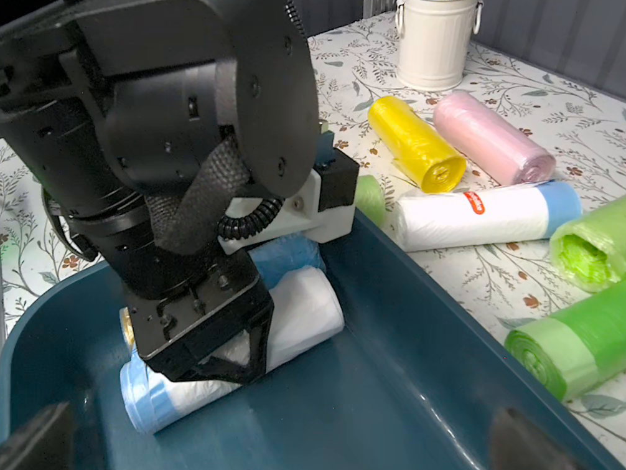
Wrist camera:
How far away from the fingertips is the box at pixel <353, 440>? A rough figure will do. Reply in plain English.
From the fingertips, the distance to the box at pixel <353, 440> comes to 19 cm.
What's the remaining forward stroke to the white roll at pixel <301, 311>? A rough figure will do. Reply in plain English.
The white roll at pixel <301, 311> lies ahead of the gripper tips, along the gripper axis, by 16 cm.
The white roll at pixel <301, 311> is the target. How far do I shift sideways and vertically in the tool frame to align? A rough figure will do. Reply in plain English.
To center the white roll at pixel <301, 311> on the tool axis, the gripper moves 1 cm right and 10 cm down.
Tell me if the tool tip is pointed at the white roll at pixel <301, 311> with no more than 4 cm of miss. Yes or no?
no
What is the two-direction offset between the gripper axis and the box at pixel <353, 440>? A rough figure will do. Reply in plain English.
The in-plane displacement from the gripper axis to the box at pixel <353, 440> amounts to 4 cm right and 16 cm down.
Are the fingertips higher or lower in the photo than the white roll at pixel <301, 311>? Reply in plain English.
In the photo, the fingertips appear lower than the white roll at pixel <301, 311>.
